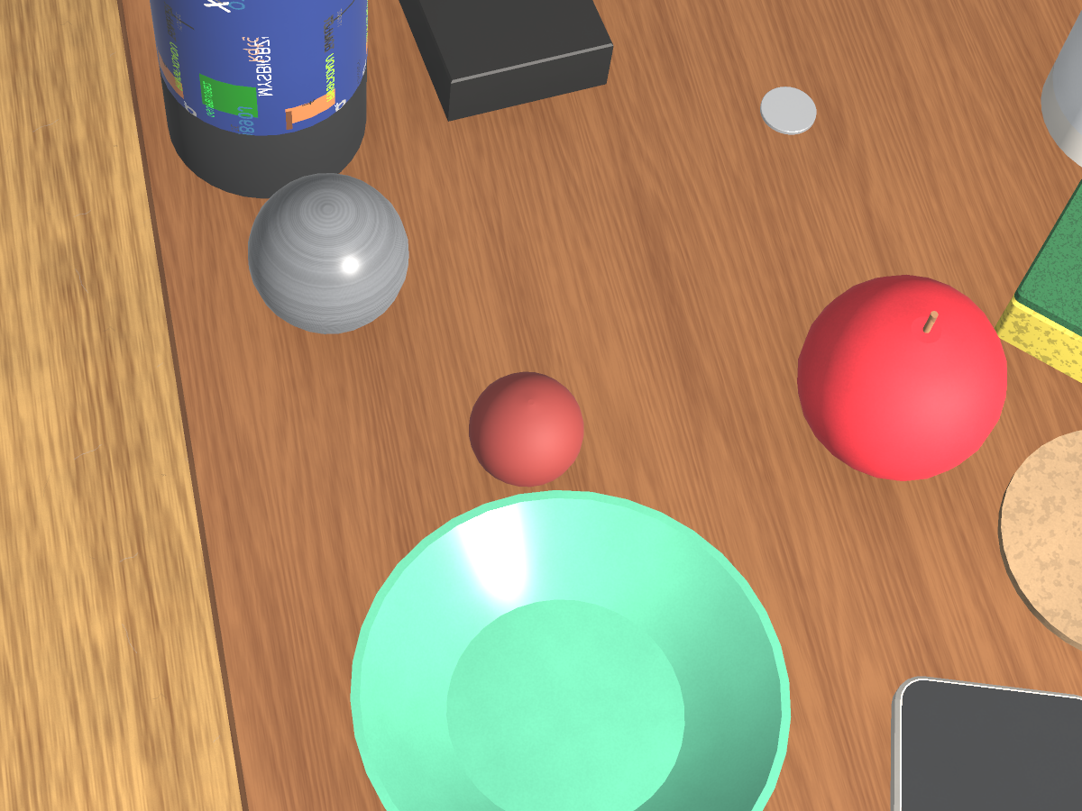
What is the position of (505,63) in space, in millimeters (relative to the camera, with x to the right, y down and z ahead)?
(-14, -130, 725)

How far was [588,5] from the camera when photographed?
29.21 inches

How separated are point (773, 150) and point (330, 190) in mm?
190

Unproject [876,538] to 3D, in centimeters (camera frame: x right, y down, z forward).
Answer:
(11.8, 4.7, 67.3)

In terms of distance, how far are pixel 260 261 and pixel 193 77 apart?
69 mm

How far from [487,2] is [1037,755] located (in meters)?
0.346

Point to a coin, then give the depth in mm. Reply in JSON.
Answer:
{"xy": [788, 110], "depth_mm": 756}

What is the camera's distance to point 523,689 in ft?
2.068

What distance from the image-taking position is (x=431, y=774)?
1.993ft

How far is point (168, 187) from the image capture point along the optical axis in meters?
0.716

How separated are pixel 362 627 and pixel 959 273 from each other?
275 mm

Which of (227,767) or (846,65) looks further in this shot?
(227,767)

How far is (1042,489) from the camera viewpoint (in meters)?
0.683

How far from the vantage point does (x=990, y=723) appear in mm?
635

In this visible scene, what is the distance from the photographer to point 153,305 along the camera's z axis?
1533 mm

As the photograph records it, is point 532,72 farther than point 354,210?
Yes

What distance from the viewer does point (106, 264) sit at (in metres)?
1.548

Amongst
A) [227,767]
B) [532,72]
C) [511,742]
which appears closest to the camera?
[511,742]
